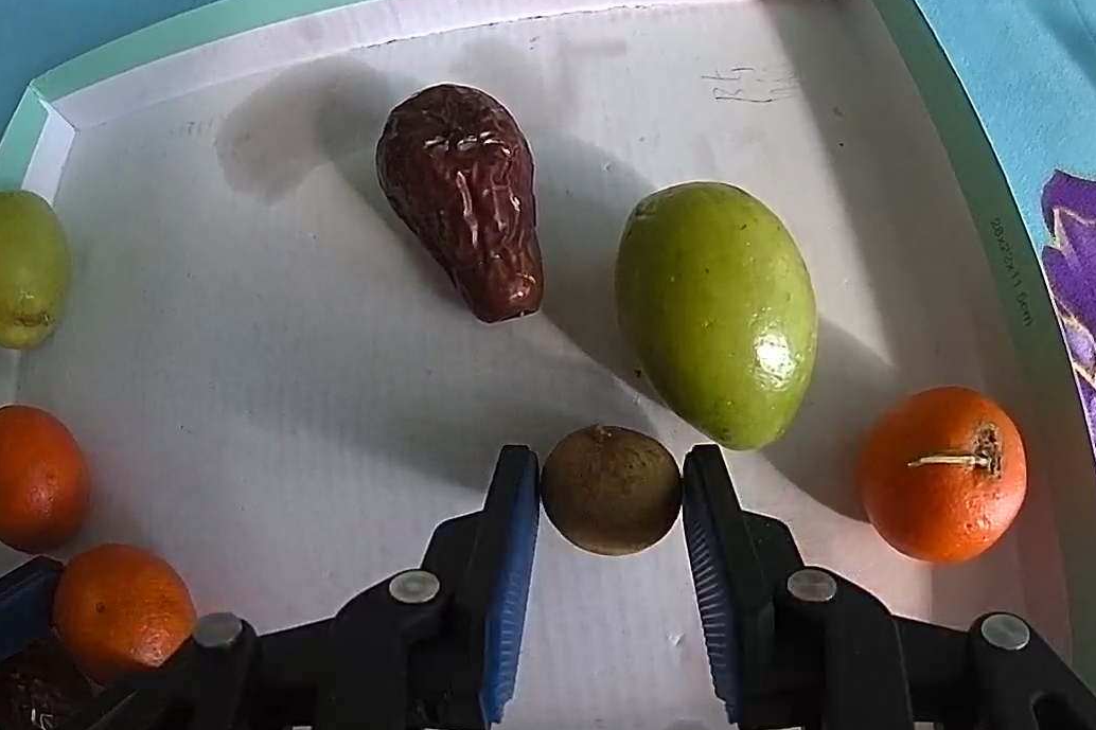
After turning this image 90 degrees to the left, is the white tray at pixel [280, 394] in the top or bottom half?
bottom

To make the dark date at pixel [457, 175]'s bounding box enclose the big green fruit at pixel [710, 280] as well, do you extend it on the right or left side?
right

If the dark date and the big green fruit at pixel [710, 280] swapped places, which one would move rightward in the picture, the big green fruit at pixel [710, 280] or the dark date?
the dark date

